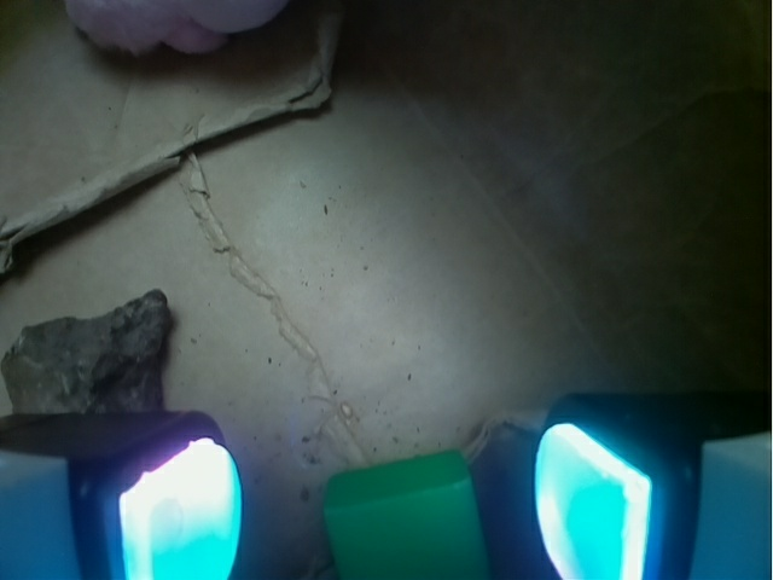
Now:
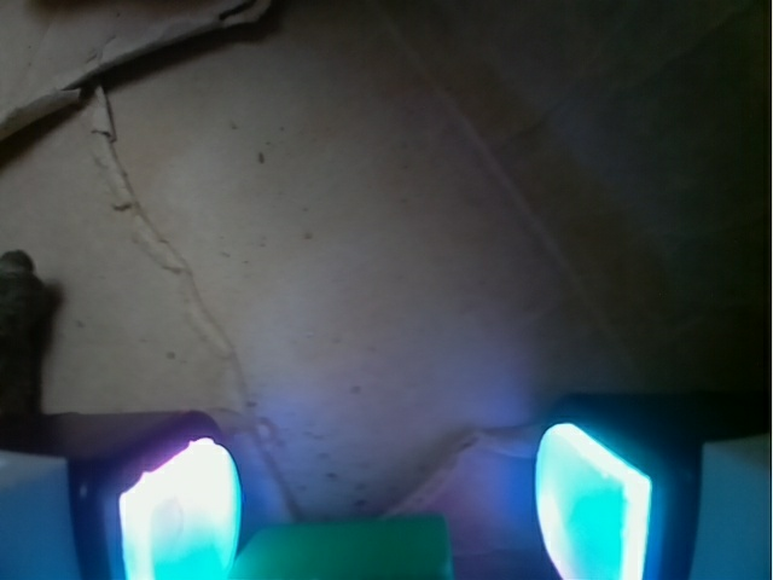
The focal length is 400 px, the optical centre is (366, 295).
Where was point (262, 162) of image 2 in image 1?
[327, 213]
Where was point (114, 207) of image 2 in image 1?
[214, 250]
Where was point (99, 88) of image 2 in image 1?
[192, 155]
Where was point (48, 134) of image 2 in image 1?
[151, 191]
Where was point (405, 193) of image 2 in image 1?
[434, 233]
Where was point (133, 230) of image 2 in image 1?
[232, 267]
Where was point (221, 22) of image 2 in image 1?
[291, 107]
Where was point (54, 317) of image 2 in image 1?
[173, 337]
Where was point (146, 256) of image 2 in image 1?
[244, 287]
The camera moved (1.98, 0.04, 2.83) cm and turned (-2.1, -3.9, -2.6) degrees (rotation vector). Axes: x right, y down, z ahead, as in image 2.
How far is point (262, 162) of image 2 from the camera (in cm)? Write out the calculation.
Match in image 1: (327, 213)
Lens distortion: small
With the camera's turn undone = (327, 213) rotated by (2.1, 3.9, 2.6) degrees = (358, 197)
Shift in x = 358 - 262 = 96 px
Pixels from centre = 358 - 366 = -8 px
Depth = (focal length * move right - pixels from centre * move ahead) / shift = (400 * 1.98 - (-8) * 2.83) / 96 = (792 - (-22.64)) / 96 = 814.64 / 96 = 8.5 cm
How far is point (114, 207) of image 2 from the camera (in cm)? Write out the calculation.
Match in image 1: (214, 250)
Lens distortion: too large to triangulate
Depth by eye ~ 8.0 cm
